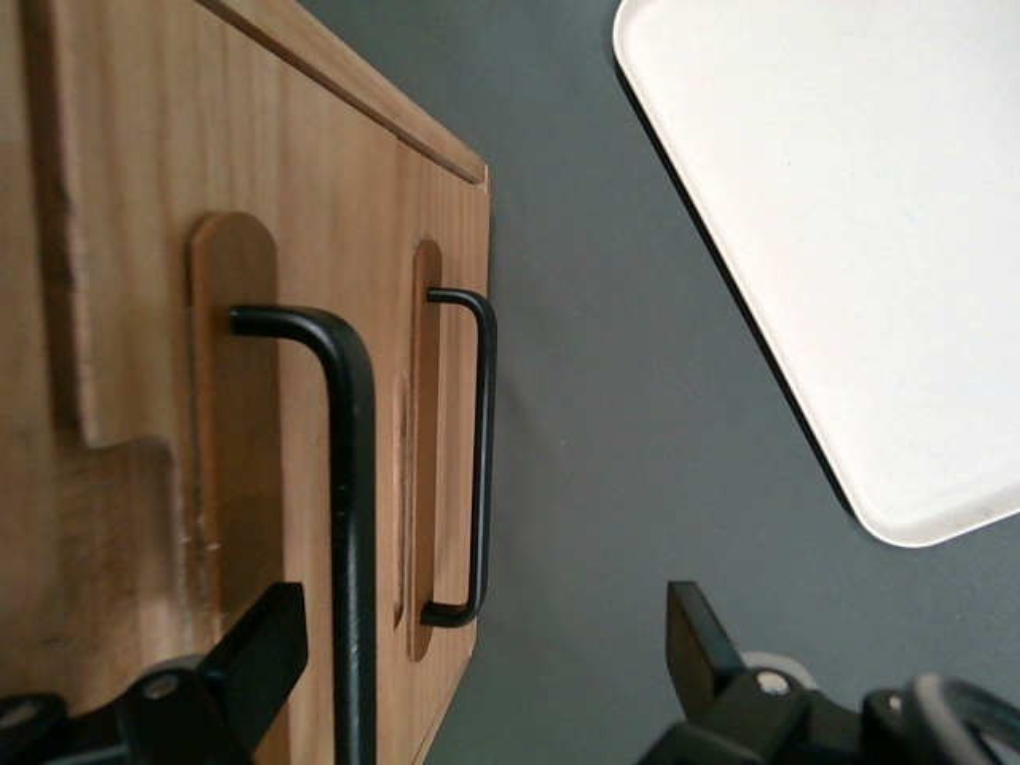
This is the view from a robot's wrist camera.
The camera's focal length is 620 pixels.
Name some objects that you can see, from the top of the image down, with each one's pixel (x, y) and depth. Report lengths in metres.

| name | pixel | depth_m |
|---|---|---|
| wooden cabinet | [125, 125] | 0.114 |
| white tray | [853, 168] | 0.358 |

